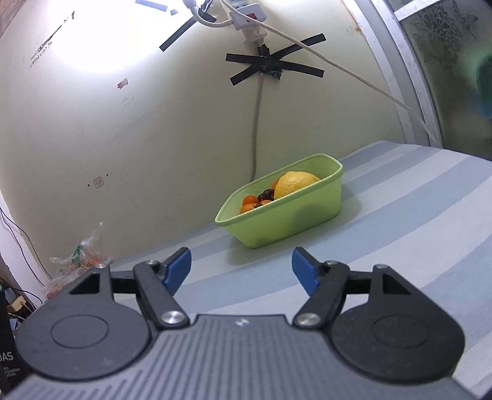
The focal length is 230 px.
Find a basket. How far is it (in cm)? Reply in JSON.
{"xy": [291, 222], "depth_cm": 25.6}
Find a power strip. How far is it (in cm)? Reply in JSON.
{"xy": [246, 12], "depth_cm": 32.7}
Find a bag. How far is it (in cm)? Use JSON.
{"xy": [80, 261], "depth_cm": 52.2}
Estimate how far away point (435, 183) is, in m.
0.198
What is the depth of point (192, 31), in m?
0.400
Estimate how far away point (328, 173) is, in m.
0.344
